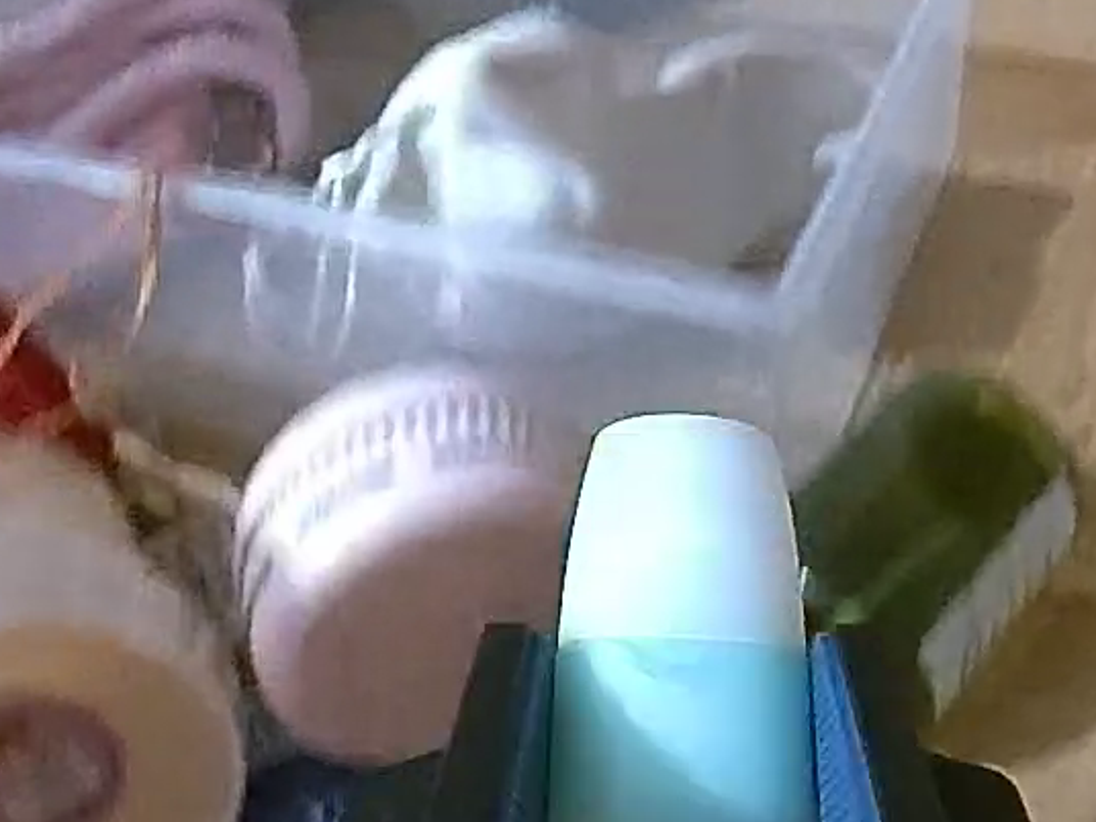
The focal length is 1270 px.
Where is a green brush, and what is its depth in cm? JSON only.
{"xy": [937, 512], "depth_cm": 18.8}
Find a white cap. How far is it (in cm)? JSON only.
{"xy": [683, 530], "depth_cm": 12.2}
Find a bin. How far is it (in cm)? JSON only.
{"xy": [896, 103], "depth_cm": 20.5}
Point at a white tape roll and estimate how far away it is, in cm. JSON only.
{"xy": [37, 757], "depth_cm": 15.8}
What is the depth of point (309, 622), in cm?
16.3
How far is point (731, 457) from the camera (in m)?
0.13
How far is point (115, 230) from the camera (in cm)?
22.1
